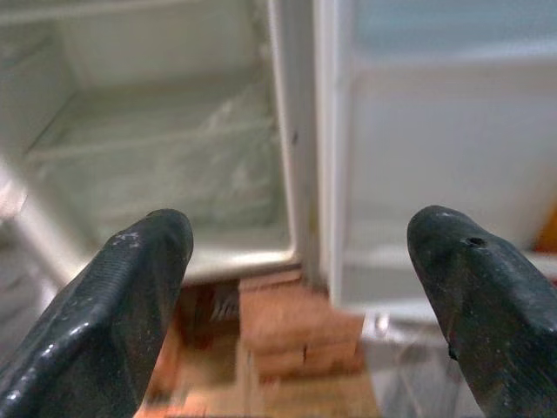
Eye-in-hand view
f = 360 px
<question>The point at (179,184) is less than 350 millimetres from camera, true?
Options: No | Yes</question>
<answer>No</answer>
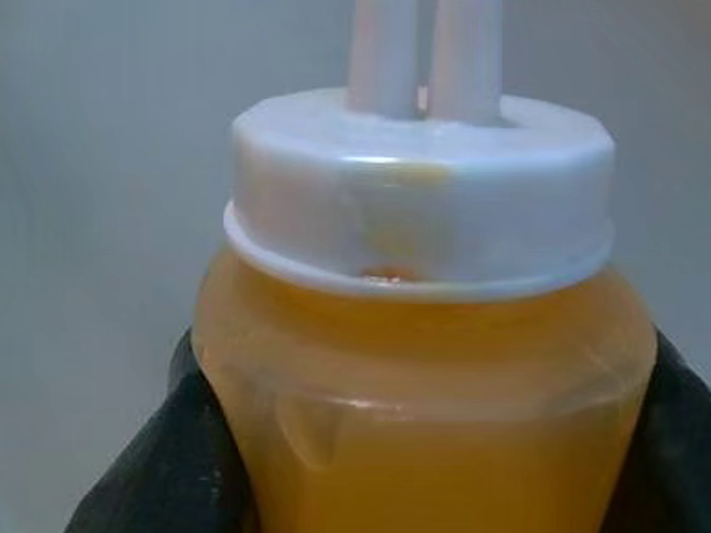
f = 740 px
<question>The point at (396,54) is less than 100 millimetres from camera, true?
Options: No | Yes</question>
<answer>Yes</answer>
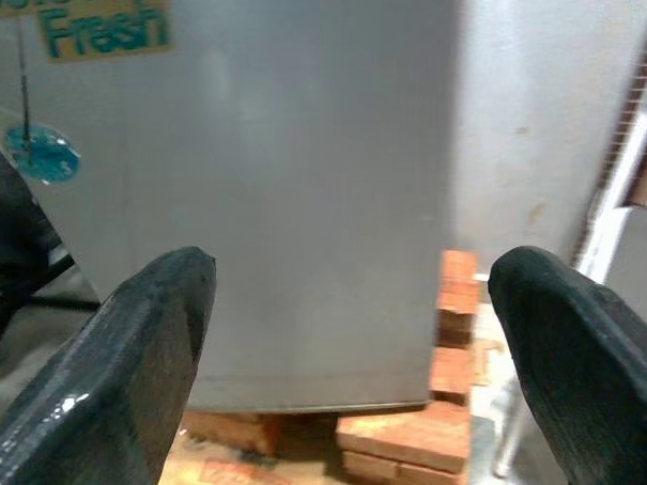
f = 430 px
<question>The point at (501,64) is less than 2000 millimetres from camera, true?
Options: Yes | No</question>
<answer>Yes</answer>
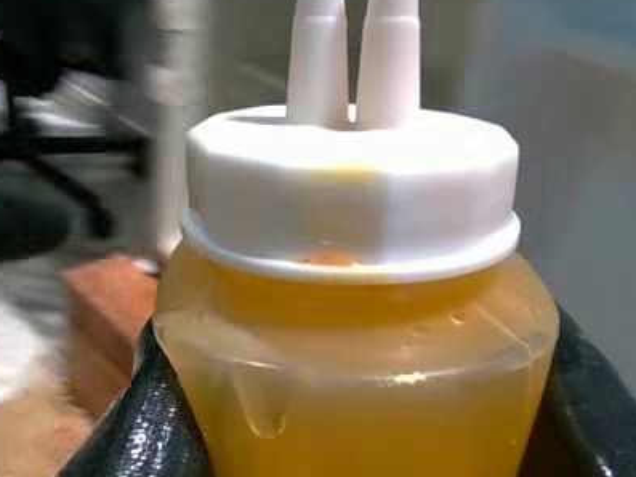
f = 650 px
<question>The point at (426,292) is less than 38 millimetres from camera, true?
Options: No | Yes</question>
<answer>No</answer>
